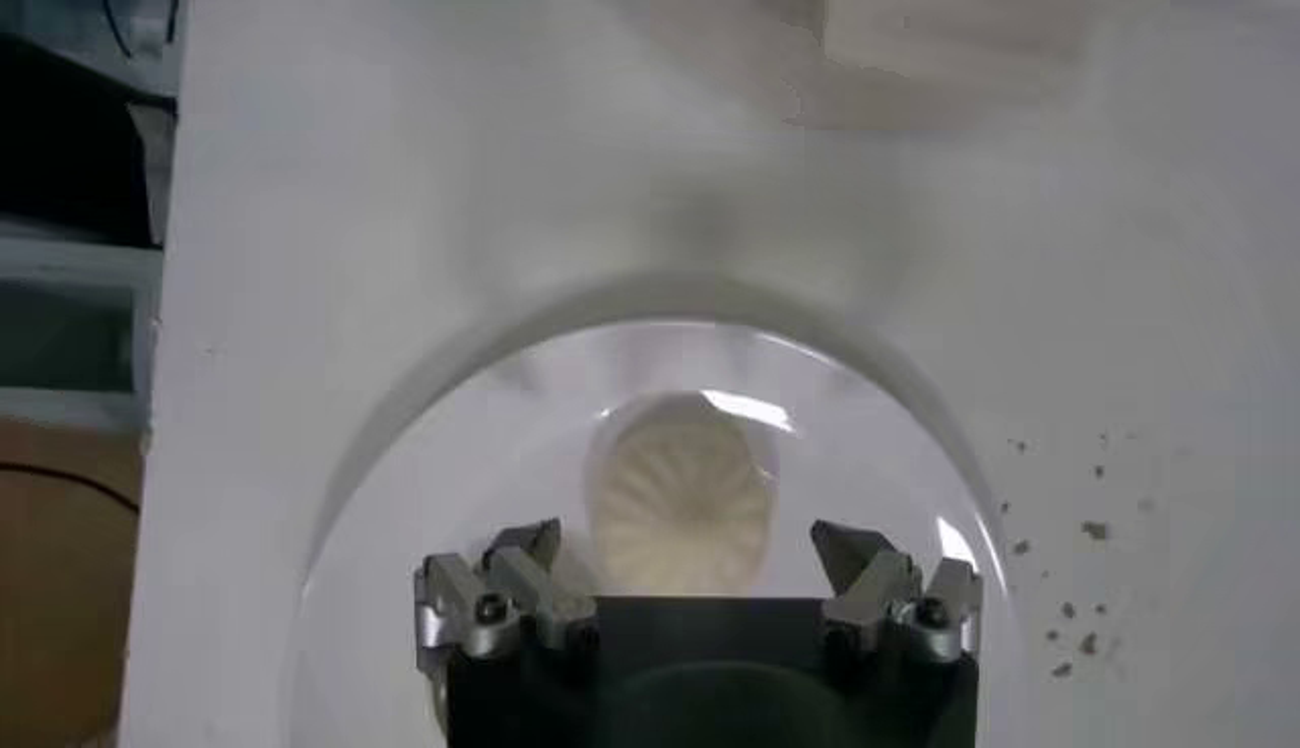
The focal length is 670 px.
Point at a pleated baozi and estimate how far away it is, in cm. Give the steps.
Location: (681, 494)
Edge pixels: (592, 504), (772, 504)
Size in the image = 772 − 592 = 180 px
Actual size ≈ 8.1 cm
Depth = focal length × actual size ÷ size in the image = 670 × 8.1 ÷ 180 = 30.1 cm
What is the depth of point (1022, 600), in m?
0.325
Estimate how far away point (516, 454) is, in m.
0.284
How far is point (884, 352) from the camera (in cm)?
32.0
